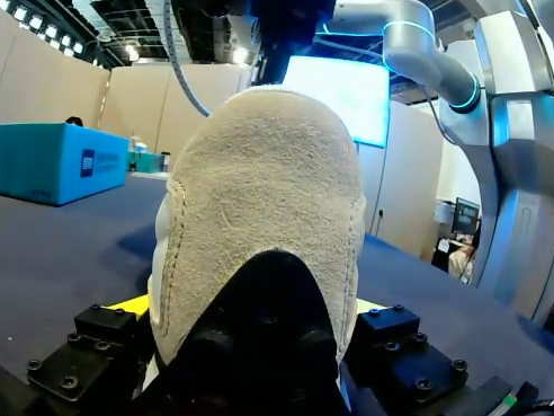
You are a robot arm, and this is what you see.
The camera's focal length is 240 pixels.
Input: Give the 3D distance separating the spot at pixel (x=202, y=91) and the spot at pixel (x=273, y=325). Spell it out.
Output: Two hundred fifty-one centimetres
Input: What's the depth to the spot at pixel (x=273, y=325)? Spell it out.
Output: Six centimetres
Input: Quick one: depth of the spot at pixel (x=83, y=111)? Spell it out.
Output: One hundred eighty-two centimetres
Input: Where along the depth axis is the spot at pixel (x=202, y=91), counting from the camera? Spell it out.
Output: Two hundred thirteen centimetres
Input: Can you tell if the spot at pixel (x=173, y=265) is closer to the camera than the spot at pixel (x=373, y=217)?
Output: Yes
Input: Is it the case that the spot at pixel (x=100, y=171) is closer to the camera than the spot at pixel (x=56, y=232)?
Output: No
